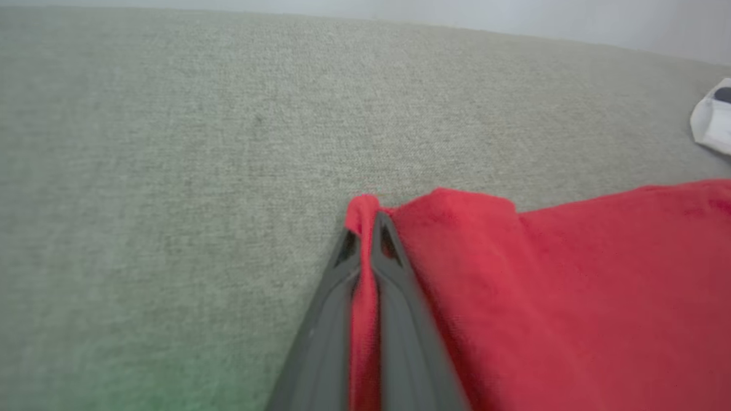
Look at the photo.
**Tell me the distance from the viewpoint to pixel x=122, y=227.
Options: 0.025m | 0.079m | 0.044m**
0.079m

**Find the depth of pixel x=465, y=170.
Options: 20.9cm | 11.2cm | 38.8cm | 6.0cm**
11.2cm

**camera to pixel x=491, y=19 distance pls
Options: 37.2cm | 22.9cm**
22.9cm

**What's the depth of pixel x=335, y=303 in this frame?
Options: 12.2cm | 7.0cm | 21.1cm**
7.0cm

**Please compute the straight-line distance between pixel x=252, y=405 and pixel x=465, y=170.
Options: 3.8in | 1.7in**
3.8in

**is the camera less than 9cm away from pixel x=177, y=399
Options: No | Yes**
Yes

